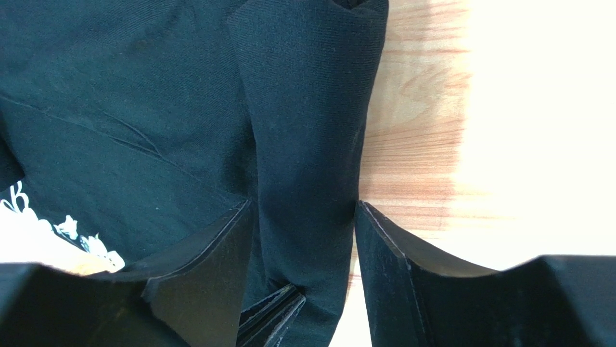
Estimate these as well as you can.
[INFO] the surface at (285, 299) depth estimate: 0.177 m
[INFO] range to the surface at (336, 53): 0.108 m
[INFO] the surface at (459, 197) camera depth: 0.150 m
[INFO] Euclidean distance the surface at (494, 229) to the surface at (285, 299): 0.116 m
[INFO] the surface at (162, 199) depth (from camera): 0.225 m
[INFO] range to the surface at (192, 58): 0.165 m
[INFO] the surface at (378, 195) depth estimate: 0.165 m
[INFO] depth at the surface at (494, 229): 0.149 m
